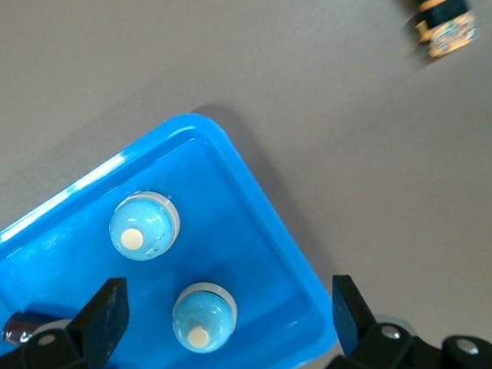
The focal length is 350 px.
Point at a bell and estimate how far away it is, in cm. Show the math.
Position in the image: (203, 318)
Edge pixels: (172, 318), (236, 318)
Span in pixels = 236 - 172 = 64 px
Actual span ~ 6.1 cm
Distance from the camera = focal length * actual span / span in pixels = 350 * 6.1 / 64 = 33.4 cm
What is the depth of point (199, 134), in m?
0.31
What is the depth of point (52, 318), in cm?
36.6
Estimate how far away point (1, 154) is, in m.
0.35
